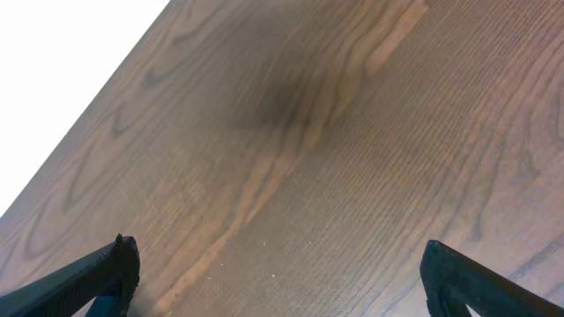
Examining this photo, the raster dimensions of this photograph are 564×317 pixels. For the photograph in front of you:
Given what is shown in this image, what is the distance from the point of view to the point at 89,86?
0.457m

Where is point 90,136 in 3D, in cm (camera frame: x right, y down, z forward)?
(-30.3, -3.3, 45.5)

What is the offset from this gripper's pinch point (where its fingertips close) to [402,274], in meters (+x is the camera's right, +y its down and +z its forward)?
(0.117, 0.076, 0.174)

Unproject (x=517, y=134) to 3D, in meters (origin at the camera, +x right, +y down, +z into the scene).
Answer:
(0.220, -0.021, 0.262)

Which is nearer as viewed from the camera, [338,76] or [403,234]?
[403,234]

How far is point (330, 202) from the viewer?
0.306 metres

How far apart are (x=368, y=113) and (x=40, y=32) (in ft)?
1.401

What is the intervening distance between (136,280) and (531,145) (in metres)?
0.324

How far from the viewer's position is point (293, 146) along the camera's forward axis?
33.4 cm

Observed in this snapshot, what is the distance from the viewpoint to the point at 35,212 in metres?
0.459

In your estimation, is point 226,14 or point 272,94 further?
point 226,14

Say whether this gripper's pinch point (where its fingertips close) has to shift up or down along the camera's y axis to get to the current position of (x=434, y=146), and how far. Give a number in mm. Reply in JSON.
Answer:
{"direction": "up", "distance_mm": 45}

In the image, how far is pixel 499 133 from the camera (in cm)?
26.7

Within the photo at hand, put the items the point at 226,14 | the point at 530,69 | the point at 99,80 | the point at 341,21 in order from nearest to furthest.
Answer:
the point at 530,69 → the point at 341,21 → the point at 226,14 → the point at 99,80

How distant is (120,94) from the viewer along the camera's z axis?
45.3cm

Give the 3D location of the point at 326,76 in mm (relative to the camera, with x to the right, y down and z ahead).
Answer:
(56, -97, 340)

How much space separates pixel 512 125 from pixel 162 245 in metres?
0.408

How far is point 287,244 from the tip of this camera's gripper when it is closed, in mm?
225

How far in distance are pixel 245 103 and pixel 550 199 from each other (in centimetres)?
32.2

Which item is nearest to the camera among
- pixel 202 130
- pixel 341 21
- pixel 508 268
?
pixel 508 268

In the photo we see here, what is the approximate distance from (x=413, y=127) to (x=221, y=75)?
253mm

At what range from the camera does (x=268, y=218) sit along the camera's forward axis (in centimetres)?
32.6

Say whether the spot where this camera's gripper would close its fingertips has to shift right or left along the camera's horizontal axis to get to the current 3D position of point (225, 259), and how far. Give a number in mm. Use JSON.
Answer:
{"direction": "left", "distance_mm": 63}

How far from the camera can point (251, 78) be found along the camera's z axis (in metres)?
0.376

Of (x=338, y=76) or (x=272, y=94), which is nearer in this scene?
(x=338, y=76)

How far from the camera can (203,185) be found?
36.5 centimetres

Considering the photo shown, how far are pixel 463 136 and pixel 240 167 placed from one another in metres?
0.243
